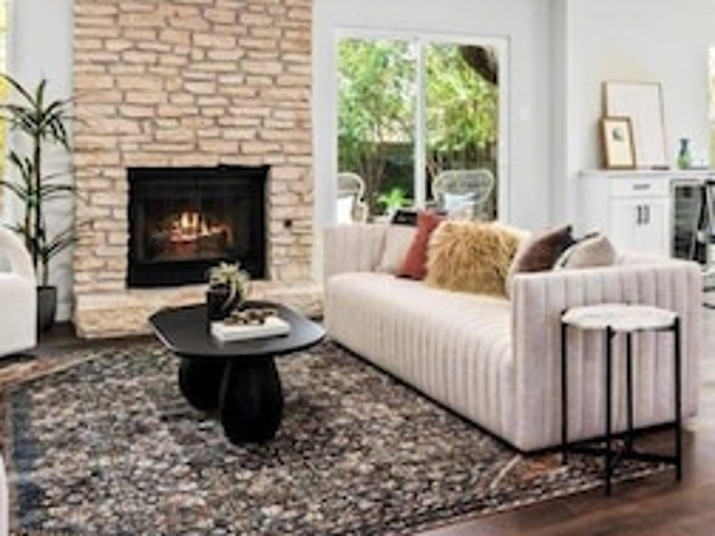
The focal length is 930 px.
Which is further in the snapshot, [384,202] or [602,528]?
[384,202]

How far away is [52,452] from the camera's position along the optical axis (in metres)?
3.92

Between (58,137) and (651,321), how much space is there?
460cm

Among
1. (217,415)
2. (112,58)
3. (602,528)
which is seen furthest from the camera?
(112,58)

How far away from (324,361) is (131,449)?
1.47m

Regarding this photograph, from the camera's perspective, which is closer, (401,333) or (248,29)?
(401,333)

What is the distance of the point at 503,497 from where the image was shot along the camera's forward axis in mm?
3203

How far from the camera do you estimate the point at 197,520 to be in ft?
10.5

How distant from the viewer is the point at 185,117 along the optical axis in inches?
266

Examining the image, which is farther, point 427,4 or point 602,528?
point 427,4

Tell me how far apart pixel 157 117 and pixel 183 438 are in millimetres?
3252

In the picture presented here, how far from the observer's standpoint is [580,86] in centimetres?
751

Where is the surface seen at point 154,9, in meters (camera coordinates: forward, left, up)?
(6.63, 1.36, 1.79)

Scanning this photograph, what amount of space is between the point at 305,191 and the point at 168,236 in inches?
38.5

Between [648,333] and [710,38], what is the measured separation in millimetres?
5322

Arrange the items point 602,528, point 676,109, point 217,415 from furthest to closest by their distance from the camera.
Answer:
point 676,109 > point 217,415 > point 602,528

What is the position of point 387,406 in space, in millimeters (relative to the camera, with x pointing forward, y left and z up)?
(4266, -152, -605)

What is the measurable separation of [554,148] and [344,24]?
204 centimetres

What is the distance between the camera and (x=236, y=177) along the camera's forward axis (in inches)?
275

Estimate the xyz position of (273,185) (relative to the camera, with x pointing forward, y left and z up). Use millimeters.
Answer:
(6964, 575, 612)

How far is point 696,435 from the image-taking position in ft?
12.2

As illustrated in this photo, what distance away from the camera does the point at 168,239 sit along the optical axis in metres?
6.91

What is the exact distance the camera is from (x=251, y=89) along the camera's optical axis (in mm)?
6846
